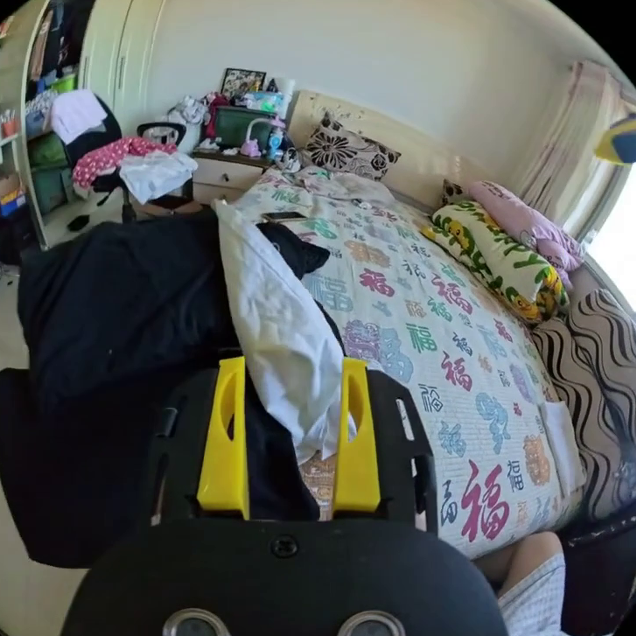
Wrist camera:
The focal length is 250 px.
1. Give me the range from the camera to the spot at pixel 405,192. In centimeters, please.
Looking through the camera, the spot at pixel 405,192 is about 189.8 cm away.
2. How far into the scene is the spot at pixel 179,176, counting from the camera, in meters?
In this image, the depth of the spot at pixel 179,176 is roughly 0.977 m.
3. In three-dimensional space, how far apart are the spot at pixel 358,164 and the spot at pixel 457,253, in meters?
A straight line from the spot at pixel 358,164 to the spot at pixel 457,253 would be 0.900 m long.
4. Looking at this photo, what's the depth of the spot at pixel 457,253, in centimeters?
The range from the camera to the spot at pixel 457,253 is 131.0 cm.
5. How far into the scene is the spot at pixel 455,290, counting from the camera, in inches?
The spot at pixel 455,290 is at a depth of 38.6 in.
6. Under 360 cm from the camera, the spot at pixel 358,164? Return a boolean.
True
